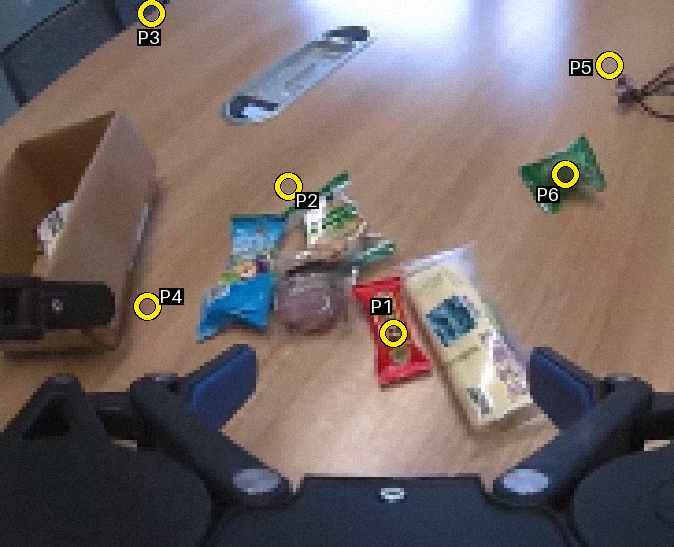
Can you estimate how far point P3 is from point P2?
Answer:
0.766 meters.
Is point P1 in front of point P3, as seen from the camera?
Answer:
Yes.
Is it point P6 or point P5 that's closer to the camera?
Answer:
Point P6.
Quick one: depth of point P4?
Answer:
0.361 meters.
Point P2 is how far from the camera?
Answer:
0.411 meters.
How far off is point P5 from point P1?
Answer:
0.434 meters.
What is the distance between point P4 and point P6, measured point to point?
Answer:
0.357 meters.
